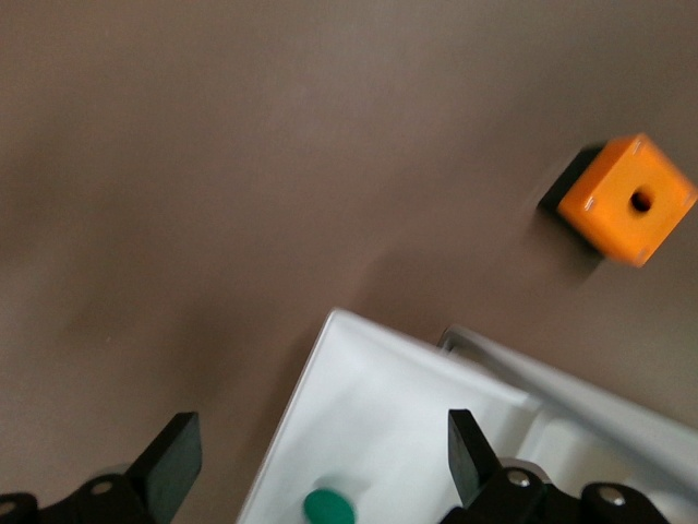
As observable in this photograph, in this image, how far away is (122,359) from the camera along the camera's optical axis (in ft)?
1.17

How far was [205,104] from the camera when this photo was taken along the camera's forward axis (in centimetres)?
33.7

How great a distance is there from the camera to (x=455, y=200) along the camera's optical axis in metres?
0.38

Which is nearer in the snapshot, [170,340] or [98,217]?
[98,217]

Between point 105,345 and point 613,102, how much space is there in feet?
1.63

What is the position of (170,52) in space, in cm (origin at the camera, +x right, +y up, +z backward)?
(-14.2, 16.5, -32.8)

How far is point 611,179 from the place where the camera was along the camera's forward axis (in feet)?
1.09

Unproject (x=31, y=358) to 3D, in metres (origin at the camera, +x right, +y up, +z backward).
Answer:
(-0.267, -0.079, -0.347)

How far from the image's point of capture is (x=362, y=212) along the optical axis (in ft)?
1.20

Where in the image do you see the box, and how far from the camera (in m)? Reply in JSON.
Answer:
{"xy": [628, 199], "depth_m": 0.335}

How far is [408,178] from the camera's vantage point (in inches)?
14.47

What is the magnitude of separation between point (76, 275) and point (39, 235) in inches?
1.63

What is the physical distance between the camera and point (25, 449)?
35.8 centimetres

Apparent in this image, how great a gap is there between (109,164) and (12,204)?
81 millimetres

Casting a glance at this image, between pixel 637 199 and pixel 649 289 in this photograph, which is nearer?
pixel 637 199

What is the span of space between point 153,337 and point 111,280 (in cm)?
5.9

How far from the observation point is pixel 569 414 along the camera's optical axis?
0.23 m

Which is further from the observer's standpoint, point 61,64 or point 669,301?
point 669,301

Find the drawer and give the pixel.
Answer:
(382, 426)
